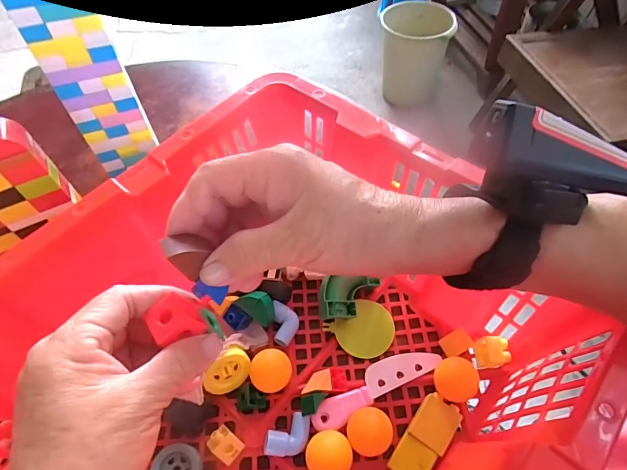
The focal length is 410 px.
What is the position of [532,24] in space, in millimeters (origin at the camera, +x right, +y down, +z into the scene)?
(702, -672, 1312)

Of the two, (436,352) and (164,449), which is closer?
(164,449)

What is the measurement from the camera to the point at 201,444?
346 mm

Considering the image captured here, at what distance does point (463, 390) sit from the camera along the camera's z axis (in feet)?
1.127

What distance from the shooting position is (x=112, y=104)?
1.500 ft

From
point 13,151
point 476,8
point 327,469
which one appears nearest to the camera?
point 327,469

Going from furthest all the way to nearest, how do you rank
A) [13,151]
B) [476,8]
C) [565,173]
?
1. [476,8]
2. [13,151]
3. [565,173]

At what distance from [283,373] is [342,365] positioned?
0.057 m

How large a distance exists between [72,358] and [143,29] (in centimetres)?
181.7

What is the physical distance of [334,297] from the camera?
399 mm

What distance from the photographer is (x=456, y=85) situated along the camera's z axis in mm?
1388

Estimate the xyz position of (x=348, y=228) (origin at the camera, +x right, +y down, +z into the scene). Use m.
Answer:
(0.016, -0.003, 0.191)

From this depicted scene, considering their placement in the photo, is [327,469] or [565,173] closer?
[565,173]

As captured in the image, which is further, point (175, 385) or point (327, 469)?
point (327, 469)

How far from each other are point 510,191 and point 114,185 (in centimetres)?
27.3

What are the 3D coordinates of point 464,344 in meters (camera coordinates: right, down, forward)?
(0.140, 0.102, 0.373)

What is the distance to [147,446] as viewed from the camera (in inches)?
6.98

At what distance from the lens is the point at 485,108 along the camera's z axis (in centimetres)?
125.8

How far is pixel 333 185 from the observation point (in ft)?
0.639

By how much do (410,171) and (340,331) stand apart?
6.61 inches

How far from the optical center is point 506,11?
111.8 centimetres

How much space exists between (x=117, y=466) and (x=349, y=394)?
22.6cm

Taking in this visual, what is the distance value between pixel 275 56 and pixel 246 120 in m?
1.313
